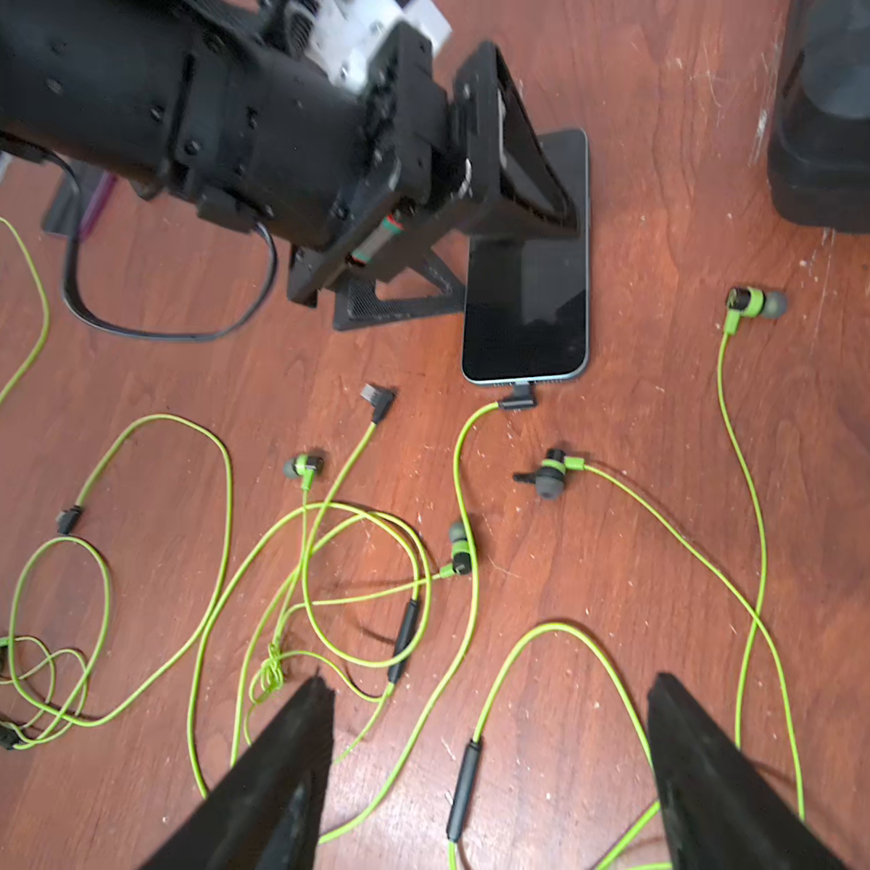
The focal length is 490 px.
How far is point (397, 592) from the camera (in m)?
0.252
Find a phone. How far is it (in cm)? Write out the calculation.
Position in the image: (527, 279)
Opposite edges: (469, 257), (588, 257)
Span in pixels = 588 - 469 = 119 px
Real span ~ 6.9 cm
Depth = focal length * real span / span in pixels = 490 * 6.9 / 119 = 28.4 cm
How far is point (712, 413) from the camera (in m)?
0.224
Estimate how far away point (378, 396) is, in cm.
28.3
